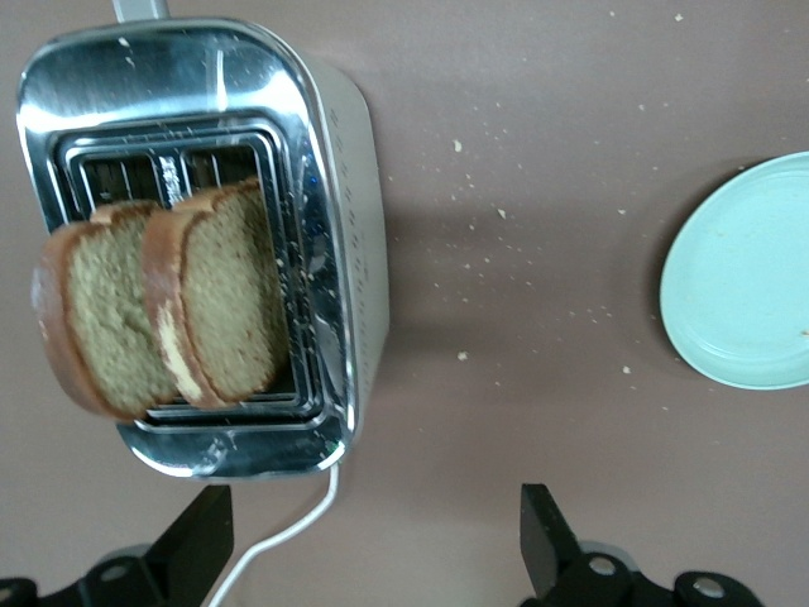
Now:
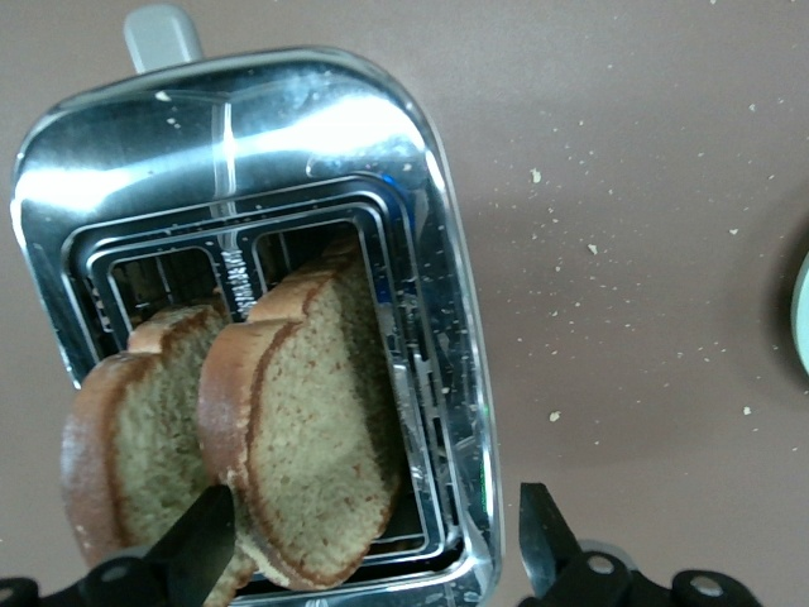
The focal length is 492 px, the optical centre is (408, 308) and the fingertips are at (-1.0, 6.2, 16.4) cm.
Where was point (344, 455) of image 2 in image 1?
[239, 319]
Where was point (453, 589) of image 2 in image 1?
[316, 437]
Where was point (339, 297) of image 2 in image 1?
[243, 208]
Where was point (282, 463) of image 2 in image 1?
[199, 304]
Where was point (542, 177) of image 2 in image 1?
[463, 147]
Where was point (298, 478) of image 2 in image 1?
[209, 320]
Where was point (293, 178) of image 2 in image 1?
[211, 110]
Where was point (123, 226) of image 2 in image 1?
[93, 132]
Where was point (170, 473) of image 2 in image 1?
[108, 305]
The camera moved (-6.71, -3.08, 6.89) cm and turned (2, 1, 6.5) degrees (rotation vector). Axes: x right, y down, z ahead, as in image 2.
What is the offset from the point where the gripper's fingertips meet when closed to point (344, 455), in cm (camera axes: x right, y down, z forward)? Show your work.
Match in image 1: (239, 319)
Lens distortion: small
Corrected for the turn = (239, 319) rotated by (-2, -1, -6.5) degrees = (232, 356)
Parallax in x = 232 - 344 = -112 px
Pixels from centre = 232 - 408 = -176 px
Depth = (focal length · move right - pixels from centre · move ahead) / parallax = (492 · (-6.71) - (-176) · 6.89) / (-112) = (-3301.32 - (-1212.64)) / (-112) = -2088.68 / (-112) = 18.6 cm
Right of the camera = (x - centre x) · depth / focal length = (344 - 408) · 18.6 / 492 = -2.4 cm
Down from the camera = (y - centre y) · depth / focal length = (455 - 308) · 18.6 / 492 = 5.6 cm
Offset = (right, down, depth) - fingertips = (-2.4, 5.6, 18.6) - (-1.0, 6.2, 16.4) = (-1.4, -0.6, 2.2) cm
If I closed now, would that point be between the fingertips? no
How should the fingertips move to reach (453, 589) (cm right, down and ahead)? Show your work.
Match in image 1: (316, 437)
Lens distortion: small
Corrected for the turn = (316, 437) rotated by (-2, -1, -6.5) degrees = (323, 466)
Parallax in x = 323 - 453 = -130 px
Pixels from centre = 323 - 408 = -85 px
Depth = (focal length · move right - pixels from centre · move ahead) / parallax = (492 · (-6.71) - (-85) · 6.89) / (-130) = (-3301.32 - (-585.65)) / (-130) = -2715.67 / (-130) = 20.9 cm
Right of the camera = (x - centre x) · depth / focal length = (453 - 408) · 20.9 / 492 = 1.9 cm
Down from the camera = (y - centre y) · depth / focal length = (589 - 308) · 20.9 / 492 = 11.9 cm
Offset = (right, down, depth) - fingertips = (1.9, 11.9, 20.9) - (-1.0, 6.2, 16.4) = (2.9, 5.7, 4.5) cm
If I closed now, would that point be between the fingertips? no
